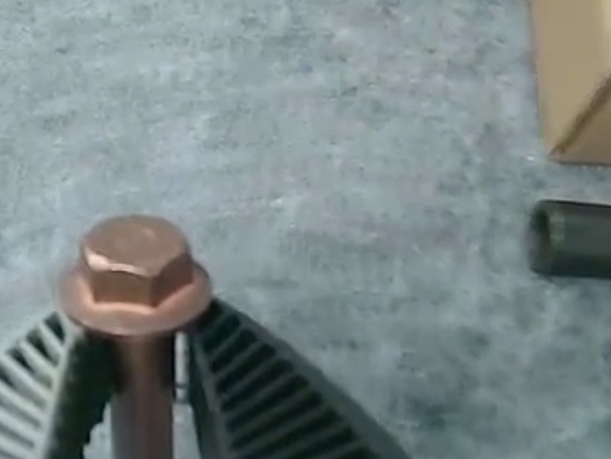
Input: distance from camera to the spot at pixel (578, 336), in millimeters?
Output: 194 mm
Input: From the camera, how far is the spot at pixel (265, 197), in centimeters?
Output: 20.9 cm
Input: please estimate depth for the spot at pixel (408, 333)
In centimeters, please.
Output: 19.2 cm
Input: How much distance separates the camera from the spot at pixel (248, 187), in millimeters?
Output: 210 mm
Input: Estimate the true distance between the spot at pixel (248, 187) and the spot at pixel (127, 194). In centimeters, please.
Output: 3.2 cm
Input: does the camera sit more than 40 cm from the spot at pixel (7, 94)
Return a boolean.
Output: False
